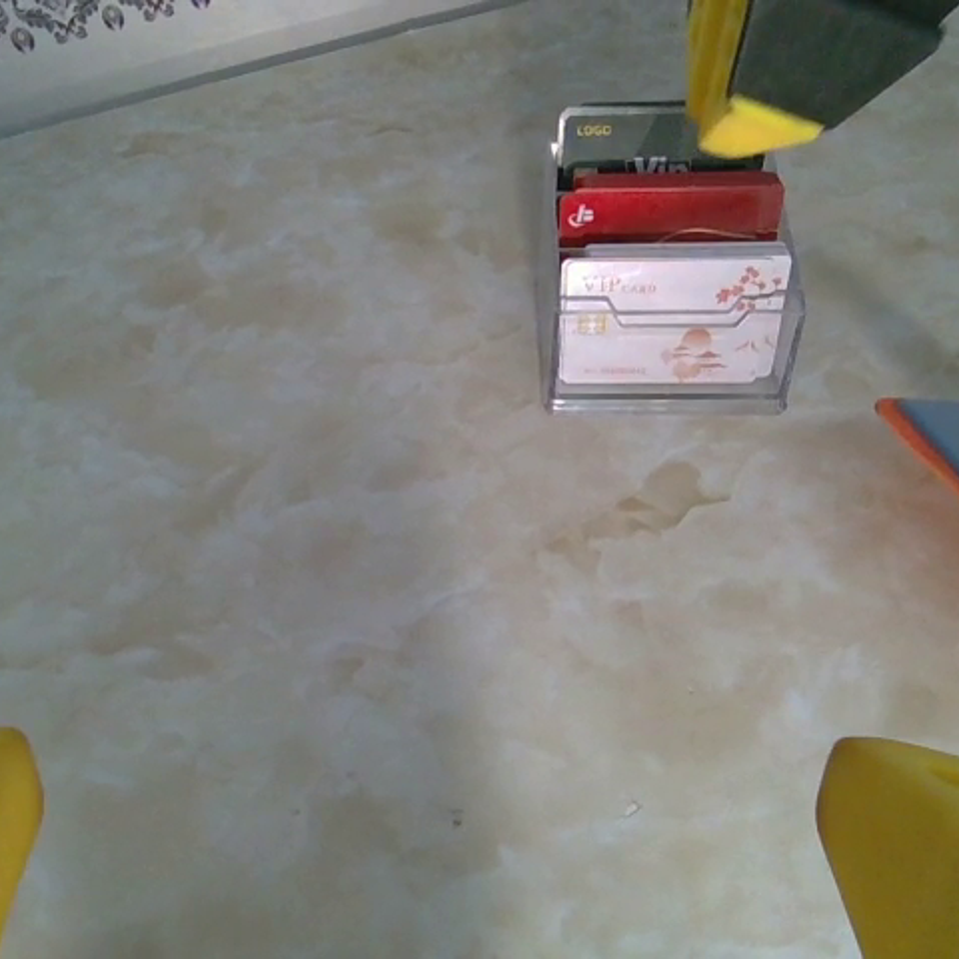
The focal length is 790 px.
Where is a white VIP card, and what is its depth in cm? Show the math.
Position in the image: (694, 314)
Edge pixels: (562, 314), (782, 314)
Apparent size = 782 - 562 = 220 px
True size: about 9.2 cm
Depth = focal length * true size / apparent size = 790 * 9.2 / 220 = 33.0 cm
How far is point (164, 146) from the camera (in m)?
0.50
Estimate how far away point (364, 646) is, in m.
0.30
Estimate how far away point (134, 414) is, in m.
0.37
